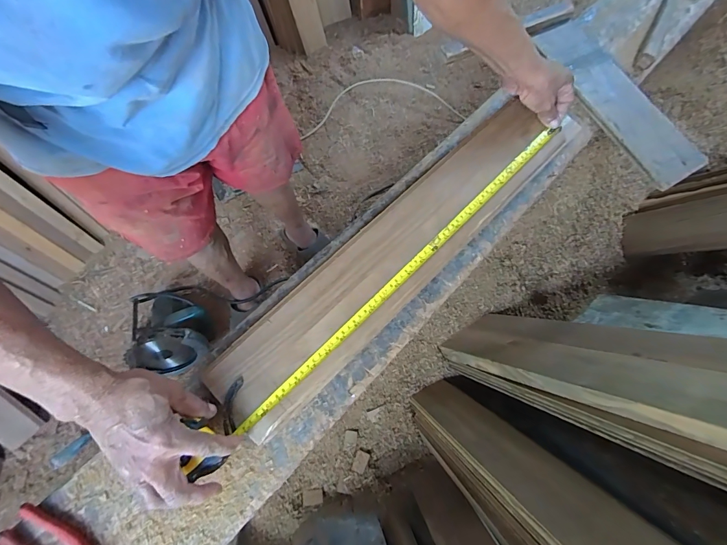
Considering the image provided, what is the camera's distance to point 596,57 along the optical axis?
0.673 metres

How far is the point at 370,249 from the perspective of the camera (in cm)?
51.9

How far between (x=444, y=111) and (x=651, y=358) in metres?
1.157

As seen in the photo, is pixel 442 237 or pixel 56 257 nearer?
pixel 442 237

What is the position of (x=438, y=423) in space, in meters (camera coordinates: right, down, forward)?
(0.160, 0.324, 0.795)

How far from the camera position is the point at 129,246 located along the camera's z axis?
1.153 m

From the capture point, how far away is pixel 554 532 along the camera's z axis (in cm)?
48.6

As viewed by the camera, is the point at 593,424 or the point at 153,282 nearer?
the point at 593,424

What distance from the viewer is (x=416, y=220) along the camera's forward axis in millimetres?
537

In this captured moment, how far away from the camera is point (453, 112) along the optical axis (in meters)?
1.424

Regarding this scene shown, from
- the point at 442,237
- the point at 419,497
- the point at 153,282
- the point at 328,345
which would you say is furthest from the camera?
the point at 153,282

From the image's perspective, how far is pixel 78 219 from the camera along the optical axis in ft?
3.535

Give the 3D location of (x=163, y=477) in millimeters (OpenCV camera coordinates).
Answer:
(-193, 198, 359)

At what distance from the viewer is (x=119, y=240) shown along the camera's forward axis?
1168 mm

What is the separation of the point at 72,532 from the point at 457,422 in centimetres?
62.8

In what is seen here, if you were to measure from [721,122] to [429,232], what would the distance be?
0.988m

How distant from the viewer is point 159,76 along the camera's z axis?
39.9 centimetres

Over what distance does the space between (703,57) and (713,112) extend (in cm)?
20.2

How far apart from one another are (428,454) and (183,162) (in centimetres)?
81.2

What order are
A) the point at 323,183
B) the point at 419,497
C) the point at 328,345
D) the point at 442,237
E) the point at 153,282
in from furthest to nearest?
the point at 323,183 > the point at 153,282 > the point at 419,497 > the point at 442,237 > the point at 328,345

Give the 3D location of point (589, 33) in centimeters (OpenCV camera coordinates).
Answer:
(42.7, -45.0, 70.1)

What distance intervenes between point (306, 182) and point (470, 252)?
33.09 inches

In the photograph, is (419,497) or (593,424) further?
(419,497)
